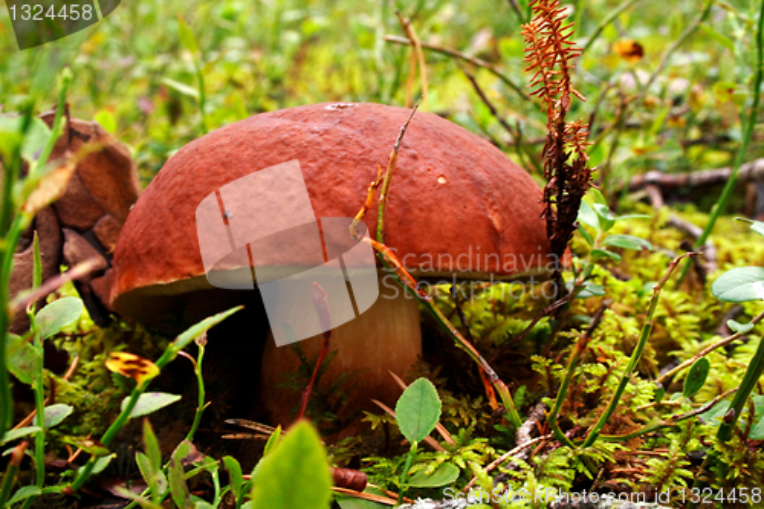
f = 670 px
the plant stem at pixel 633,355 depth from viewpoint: 15.3 centimeters.
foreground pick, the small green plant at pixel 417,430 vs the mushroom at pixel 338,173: The small green plant.
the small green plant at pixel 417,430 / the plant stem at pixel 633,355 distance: 5.2 centimeters.
